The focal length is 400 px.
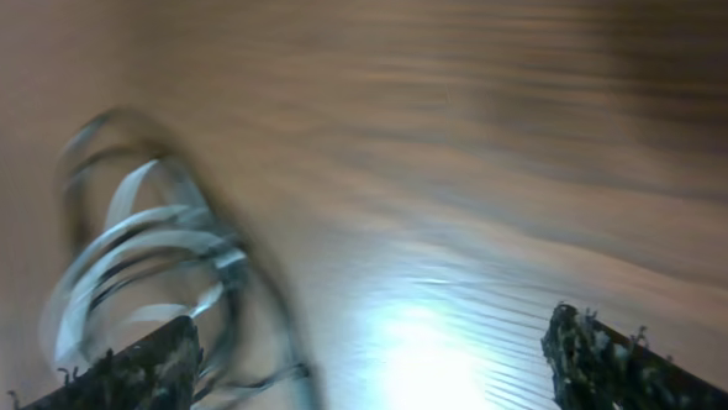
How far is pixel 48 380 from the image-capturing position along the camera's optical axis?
36.4 cm

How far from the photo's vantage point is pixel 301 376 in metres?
0.234

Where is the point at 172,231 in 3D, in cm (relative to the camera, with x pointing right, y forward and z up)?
(-12.8, 26.7, -1.8)

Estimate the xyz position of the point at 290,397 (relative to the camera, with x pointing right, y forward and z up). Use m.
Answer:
(-0.044, 0.240, -0.116)

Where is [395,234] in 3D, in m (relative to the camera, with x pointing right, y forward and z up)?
(0.015, 0.197, -0.014)

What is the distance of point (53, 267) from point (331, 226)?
10.95 inches

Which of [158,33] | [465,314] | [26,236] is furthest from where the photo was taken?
[26,236]

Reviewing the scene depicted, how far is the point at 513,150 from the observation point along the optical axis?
169 mm

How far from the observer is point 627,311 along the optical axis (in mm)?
158

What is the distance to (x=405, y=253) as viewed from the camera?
0.645 feet

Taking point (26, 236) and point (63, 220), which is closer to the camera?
point (63, 220)

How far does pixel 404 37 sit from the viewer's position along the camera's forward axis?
0.602ft

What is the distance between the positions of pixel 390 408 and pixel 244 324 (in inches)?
3.99

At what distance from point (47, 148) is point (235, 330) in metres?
0.223

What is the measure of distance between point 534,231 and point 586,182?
28mm

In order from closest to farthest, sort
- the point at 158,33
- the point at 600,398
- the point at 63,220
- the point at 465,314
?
the point at 600,398 < the point at 465,314 < the point at 158,33 < the point at 63,220

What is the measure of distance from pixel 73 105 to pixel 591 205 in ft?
1.133

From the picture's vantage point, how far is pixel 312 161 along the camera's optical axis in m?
0.212

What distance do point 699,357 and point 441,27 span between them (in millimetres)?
166

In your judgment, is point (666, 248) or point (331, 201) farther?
point (331, 201)

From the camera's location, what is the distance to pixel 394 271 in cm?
20.0

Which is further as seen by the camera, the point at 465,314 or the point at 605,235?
the point at 465,314

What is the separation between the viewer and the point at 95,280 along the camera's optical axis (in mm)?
312
